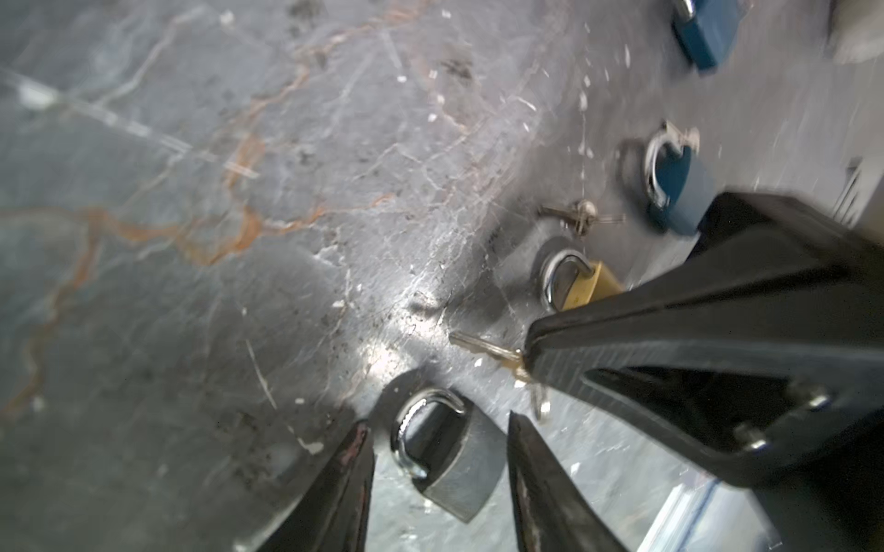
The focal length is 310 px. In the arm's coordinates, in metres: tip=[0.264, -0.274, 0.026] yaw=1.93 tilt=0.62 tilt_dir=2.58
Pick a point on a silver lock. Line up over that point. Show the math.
Silver lock: pixel (455, 473)
Spot straight below the gripper: (418, 416)
Gap right in the picture: about 0.008 m
Gap up in the picture: about -0.016 m
Picture right, in the arm's axes = (cos(yaw), sin(yaw)) = (cos(1.93), sin(1.93)) = (-0.352, 0.936)
Picture up, in the arm's axes = (-sin(yaw), cos(yaw)) = (-0.936, -0.352)
Move = gap right * picture right + gap up * picture up = 0.008 * (-0.352, 0.936) + (-0.016) * (-0.936, -0.352) = (0.012, 0.013) m
New position = tip + move = (0.264, -0.274) + (0.012, 0.013) = (0.276, -0.261) m
Length of the move = sqrt(0.012^2 + 0.013^2) = 0.018 m
Lined up to begin with (within 0.02 m)? 0.018 < 0.02, so yes
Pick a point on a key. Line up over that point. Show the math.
Key: pixel (478, 345)
Spot straight below the gripper: (418, 416)
Gap right in the picture: about 0.024 m
Gap up in the picture: about 0.020 m
Picture right, in the arm's axes = (cos(yaw), sin(yaw)) = (cos(1.93), sin(1.93)) = (-0.352, 0.936)
Picture up, in the arm's axes = (-sin(yaw), cos(yaw)) = (-0.936, -0.352)
Move = gap right * picture right + gap up * picture up = 0.024 * (-0.352, 0.936) + 0.020 * (-0.936, -0.352) = (-0.027, 0.015) m
New position = tip + move = (0.264, -0.274) + (-0.027, 0.015) = (0.237, -0.259) m
Length of the move = sqrt((-0.027)^2 + 0.015^2) = 0.031 m
Lined up to begin with (within 0.02 m)? 0.031 >= 0.02, so no
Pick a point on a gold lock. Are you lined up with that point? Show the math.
Gold lock: pixel (588, 286)
Spot straight below the gripper: (418, 416)
Gap right in the picture: about 0.079 m
Gap up in the picture: about 0.035 m
Picture right, in the arm's axes = (cos(yaw), sin(yaw)) = (cos(1.93), sin(1.93)) = (-0.352, 0.936)
Picture up, in the arm's axes = (-sin(yaw), cos(yaw)) = (-0.936, -0.352)
Move = gap right * picture right + gap up * picture up = 0.079 * (-0.352, 0.936) + 0.035 * (-0.936, -0.352) = (-0.061, 0.062) m
New position = tip + move = (0.264, -0.274) + (-0.061, 0.062) = (0.203, -0.212) m
Length of the move = sqrt((-0.061)^2 + 0.062^2) = 0.087 m
Lined up (within 0.02 m)? 0.087 >= 0.02, so no
